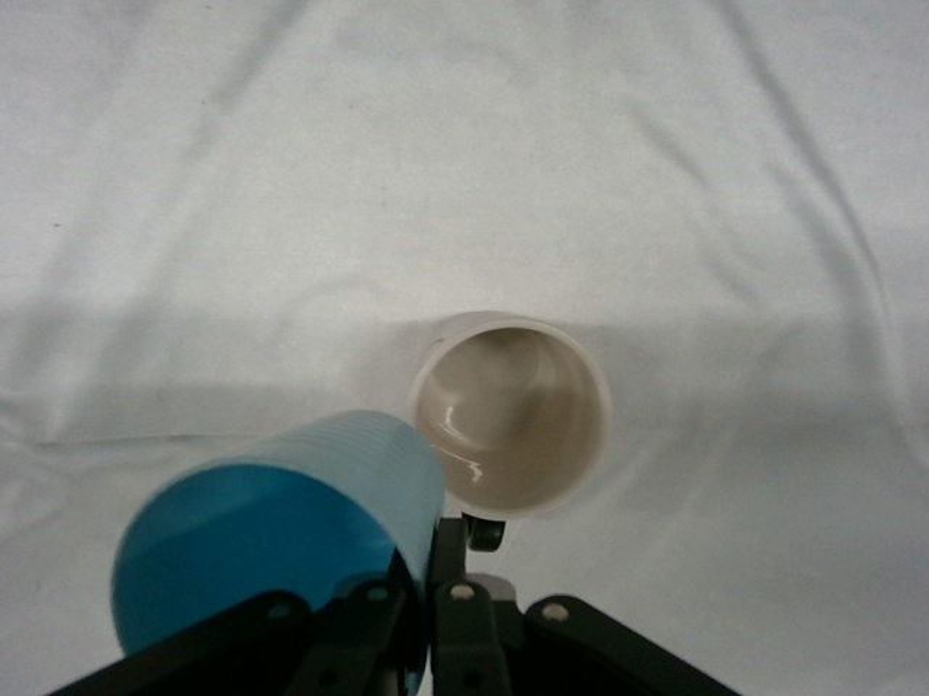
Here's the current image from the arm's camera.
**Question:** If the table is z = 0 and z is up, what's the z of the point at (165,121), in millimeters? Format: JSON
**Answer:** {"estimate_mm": 0}

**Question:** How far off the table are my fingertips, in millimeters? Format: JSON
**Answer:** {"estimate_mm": 175}

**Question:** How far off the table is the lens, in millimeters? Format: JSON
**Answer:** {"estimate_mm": 328}

